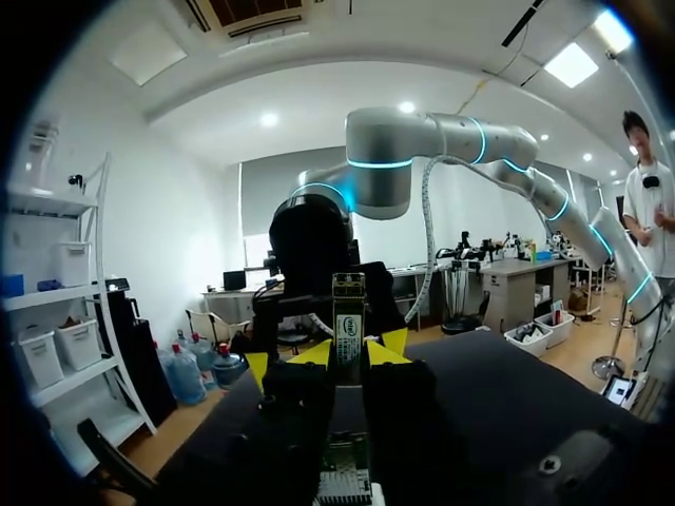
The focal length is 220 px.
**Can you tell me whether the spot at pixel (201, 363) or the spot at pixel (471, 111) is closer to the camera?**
The closer one is the spot at pixel (201, 363).

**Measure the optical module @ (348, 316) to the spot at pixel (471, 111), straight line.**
282 cm

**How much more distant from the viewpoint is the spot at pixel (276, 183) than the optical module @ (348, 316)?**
Around 282 cm deeper.

